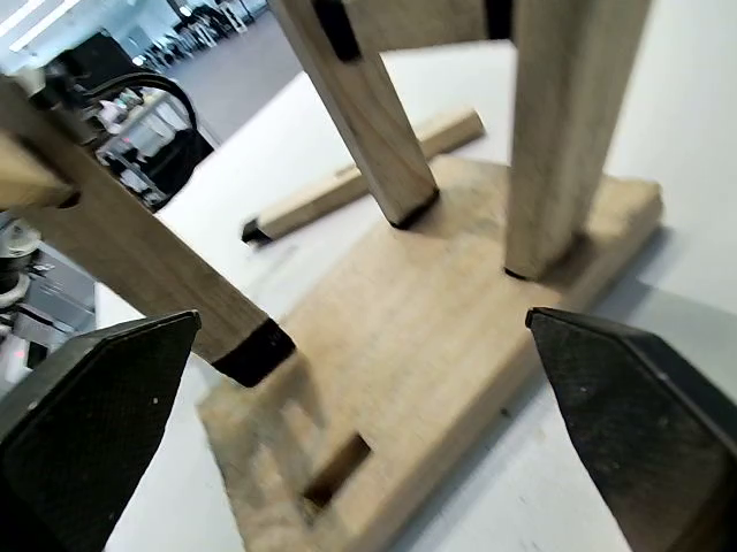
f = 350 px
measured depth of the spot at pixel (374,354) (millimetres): 171
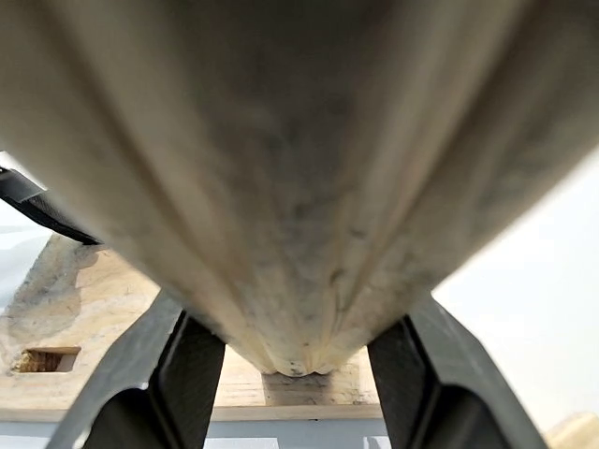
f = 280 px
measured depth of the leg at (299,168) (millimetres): 42
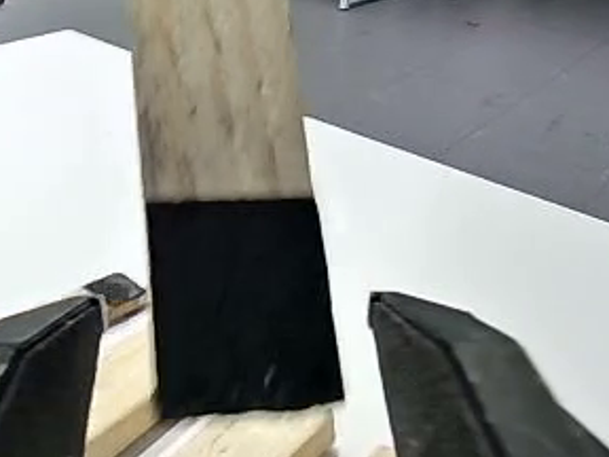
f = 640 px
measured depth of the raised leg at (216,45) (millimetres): 107
